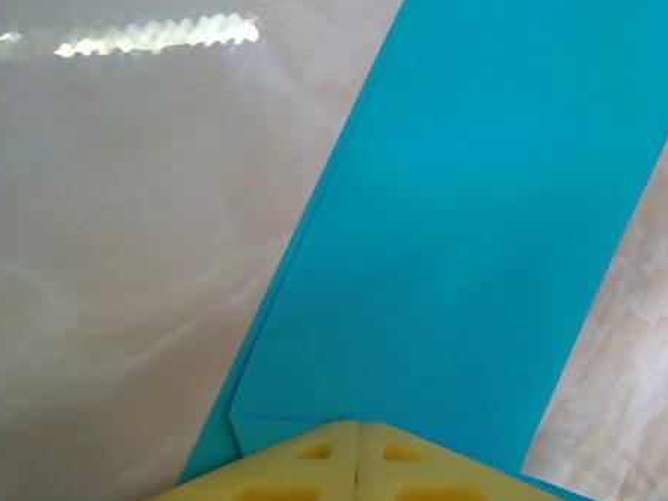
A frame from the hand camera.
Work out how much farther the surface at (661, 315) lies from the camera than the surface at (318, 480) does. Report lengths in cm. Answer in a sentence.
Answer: The camera's distance to the surface at (661, 315) is greater than its distance to the surface at (318, 480) by 10.9cm.
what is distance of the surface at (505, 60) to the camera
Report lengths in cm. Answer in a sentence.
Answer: Along the camera's viewing axis, the surface at (505, 60) is 9.1cm out.
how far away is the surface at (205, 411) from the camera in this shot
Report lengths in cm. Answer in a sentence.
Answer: The surface at (205, 411) sits 7.4cm from the camera.
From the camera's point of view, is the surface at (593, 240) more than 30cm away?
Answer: no
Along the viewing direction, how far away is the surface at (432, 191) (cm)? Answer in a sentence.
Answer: The surface at (432, 191) has a depth from the camera of 8.9cm.
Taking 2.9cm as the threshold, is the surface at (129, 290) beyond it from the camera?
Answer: yes
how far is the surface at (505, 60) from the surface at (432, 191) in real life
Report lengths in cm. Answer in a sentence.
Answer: A string stretched from the surface at (432, 191) to the surface at (505, 60) would measure 2.4cm.
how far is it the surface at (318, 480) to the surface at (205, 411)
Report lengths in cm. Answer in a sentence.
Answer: The actual distance between the surface at (318, 480) and the surface at (205, 411) is close to 1.6cm.
